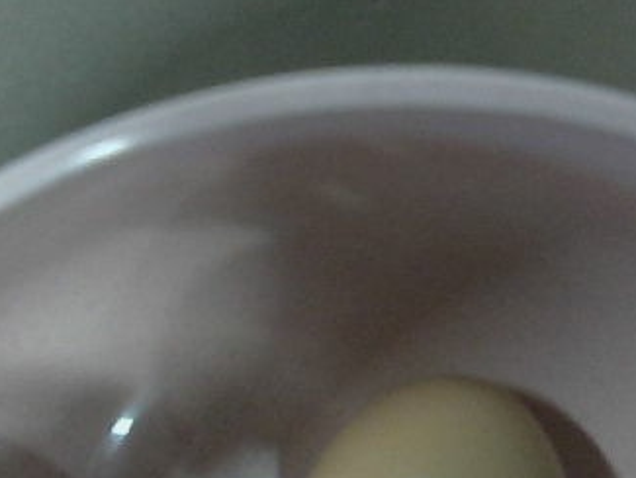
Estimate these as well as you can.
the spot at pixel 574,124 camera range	138mm
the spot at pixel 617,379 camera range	149mm
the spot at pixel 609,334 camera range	148mm
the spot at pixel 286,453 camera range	154mm
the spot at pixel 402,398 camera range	137mm
